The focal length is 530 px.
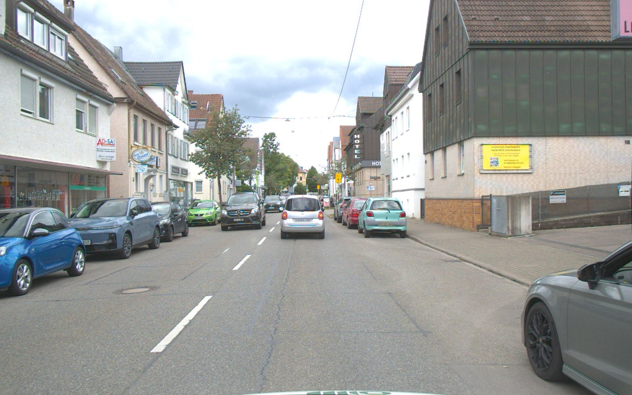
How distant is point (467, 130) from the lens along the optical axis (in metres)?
21.1

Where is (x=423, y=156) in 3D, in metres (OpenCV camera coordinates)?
(6.04, -2.14, 31.31)

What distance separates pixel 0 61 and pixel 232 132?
22.2 m

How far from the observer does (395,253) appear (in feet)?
49.7

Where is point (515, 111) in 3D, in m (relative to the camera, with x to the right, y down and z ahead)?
(7.33, -2.98, 20.02)

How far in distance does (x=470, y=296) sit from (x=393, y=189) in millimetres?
30786

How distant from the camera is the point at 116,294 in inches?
366

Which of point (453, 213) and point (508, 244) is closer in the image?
point (508, 244)

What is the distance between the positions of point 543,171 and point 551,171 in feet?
1.03

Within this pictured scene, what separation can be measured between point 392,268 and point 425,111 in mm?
17787

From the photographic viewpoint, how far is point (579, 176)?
2058cm

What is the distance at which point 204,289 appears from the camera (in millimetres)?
9141

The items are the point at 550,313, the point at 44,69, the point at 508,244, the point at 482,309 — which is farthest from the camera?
the point at 44,69

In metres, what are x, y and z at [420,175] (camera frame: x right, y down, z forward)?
(5.86, -1.04, 31.29)

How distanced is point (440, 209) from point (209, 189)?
3490cm

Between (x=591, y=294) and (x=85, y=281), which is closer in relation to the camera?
(x=591, y=294)

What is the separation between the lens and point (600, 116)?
2051cm

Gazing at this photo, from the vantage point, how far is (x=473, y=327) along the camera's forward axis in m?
6.50

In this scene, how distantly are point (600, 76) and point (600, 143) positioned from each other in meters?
2.44

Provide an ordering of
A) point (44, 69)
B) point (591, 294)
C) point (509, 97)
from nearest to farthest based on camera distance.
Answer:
point (591, 294), point (44, 69), point (509, 97)

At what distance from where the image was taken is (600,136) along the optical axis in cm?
2063

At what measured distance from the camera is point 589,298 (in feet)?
13.1
